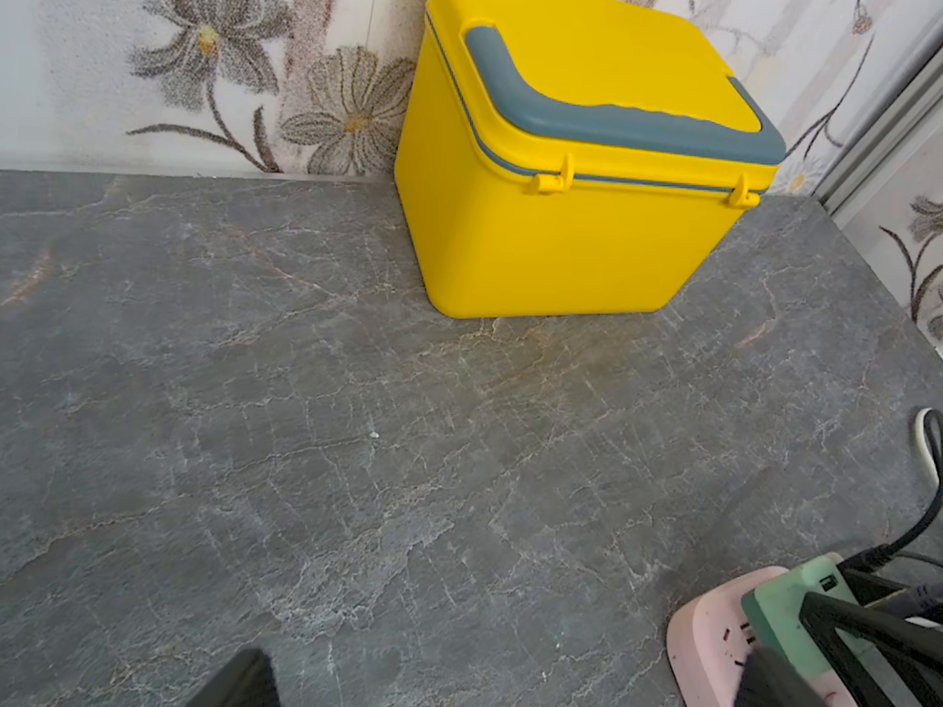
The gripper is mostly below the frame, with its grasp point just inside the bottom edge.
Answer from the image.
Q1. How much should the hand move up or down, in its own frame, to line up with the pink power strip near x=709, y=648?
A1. You'd move 18.5 centimeters down.

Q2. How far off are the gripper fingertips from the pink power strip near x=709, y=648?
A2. I estimate 25.9 centimeters.

